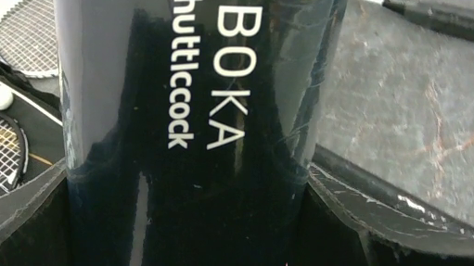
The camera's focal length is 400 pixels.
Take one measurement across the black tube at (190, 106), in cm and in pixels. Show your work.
Actual size ≈ 5.8 cm
Opposite edges: (63, 106), (318, 106)
Apparent size = 318 - 63 = 255 px
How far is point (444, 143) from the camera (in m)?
0.313
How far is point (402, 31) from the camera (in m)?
0.398
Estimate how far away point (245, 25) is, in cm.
7.4
